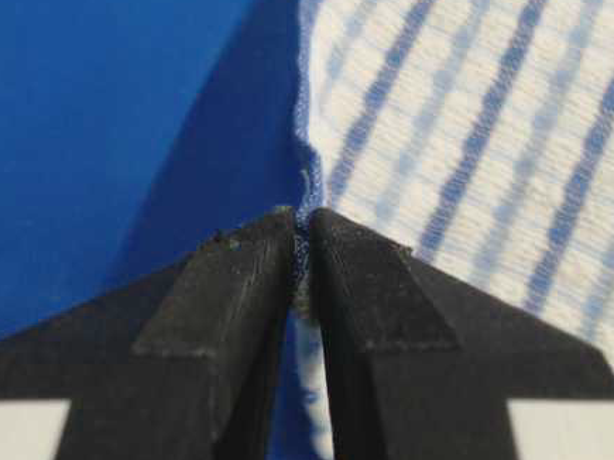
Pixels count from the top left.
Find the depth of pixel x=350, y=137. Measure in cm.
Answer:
22.0 centimeters
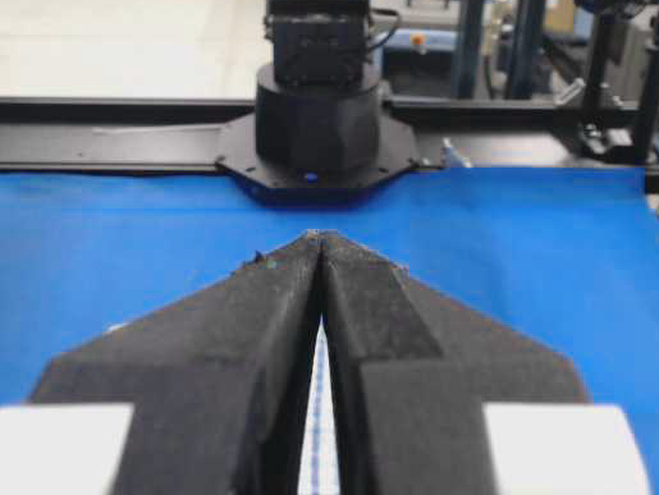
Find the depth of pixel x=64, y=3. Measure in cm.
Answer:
488.6 centimeters
